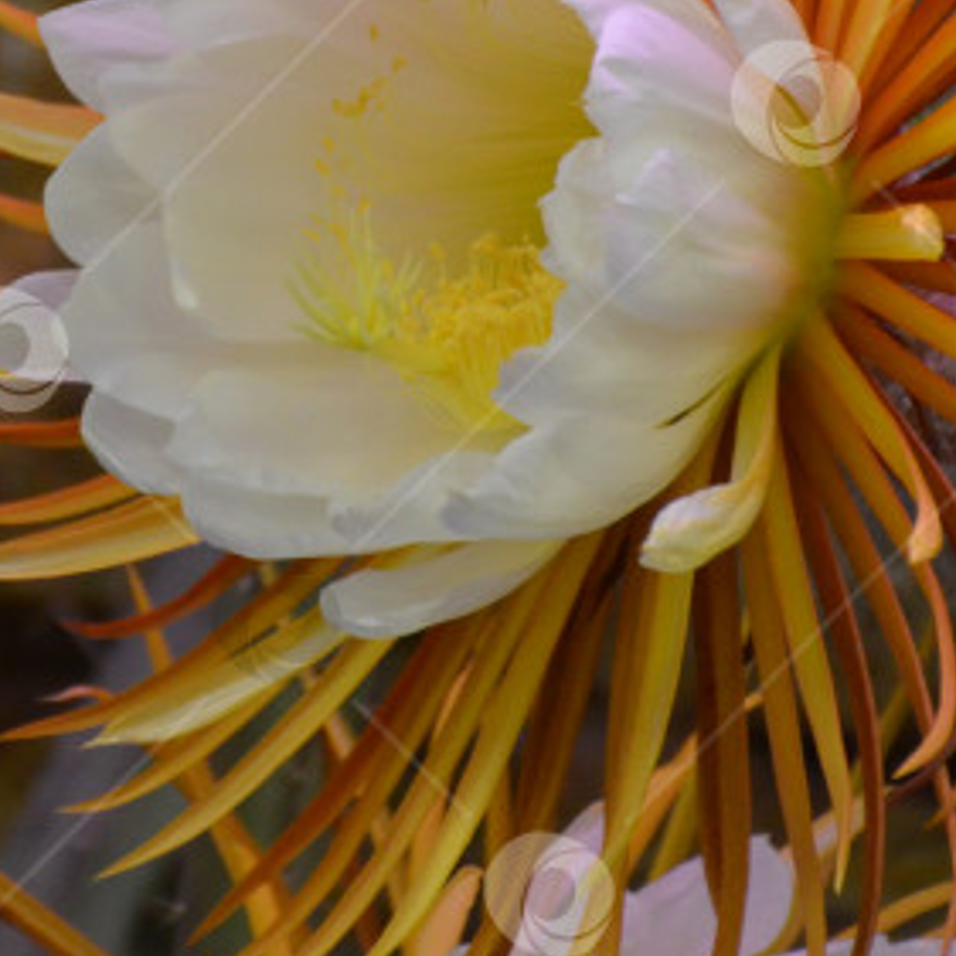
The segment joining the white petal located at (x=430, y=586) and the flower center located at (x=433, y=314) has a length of 5.0 cm.
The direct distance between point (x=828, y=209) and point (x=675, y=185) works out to 3.8 cm.
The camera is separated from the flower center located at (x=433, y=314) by 58.4 cm.
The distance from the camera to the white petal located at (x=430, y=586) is 55.5 cm.
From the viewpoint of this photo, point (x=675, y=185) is 53.4 cm away.
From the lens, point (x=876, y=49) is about 56.5 cm away.
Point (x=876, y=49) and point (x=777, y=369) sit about 5.3 cm from each other.
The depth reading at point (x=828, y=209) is 56.0 cm.
